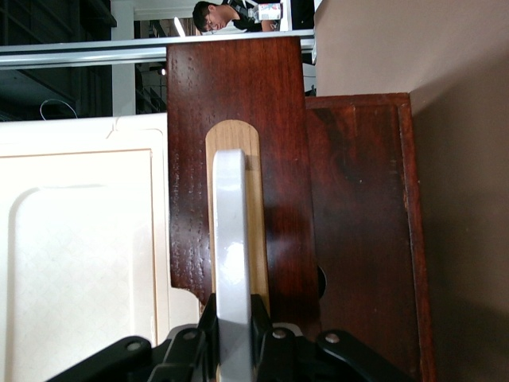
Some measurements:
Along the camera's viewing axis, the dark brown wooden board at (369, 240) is 0.28 m out.
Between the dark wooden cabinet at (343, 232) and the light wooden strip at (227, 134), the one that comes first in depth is the light wooden strip.
